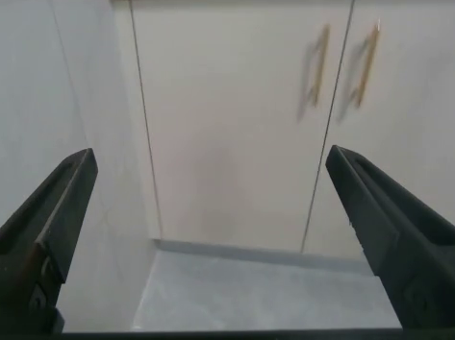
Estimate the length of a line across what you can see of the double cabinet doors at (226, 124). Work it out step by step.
Physical size ≈ 39.4 cm
Opposite edges: (149, 126), (326, 123)
Size in the image = √((326 − 149)² + (126 − 123)²) = 177 px
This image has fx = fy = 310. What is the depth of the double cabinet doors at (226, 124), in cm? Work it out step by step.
Depth = focal length × physical size / size in the image = 310 × 39.4 / 177 = 69.0 cm
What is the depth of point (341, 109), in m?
0.642
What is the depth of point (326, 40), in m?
0.571
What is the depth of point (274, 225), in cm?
84.8
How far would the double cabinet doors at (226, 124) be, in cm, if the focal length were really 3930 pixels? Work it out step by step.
Depth = focal length × physical size / size in the image = 3930 × 39.4 / 177 = 874.8 cm
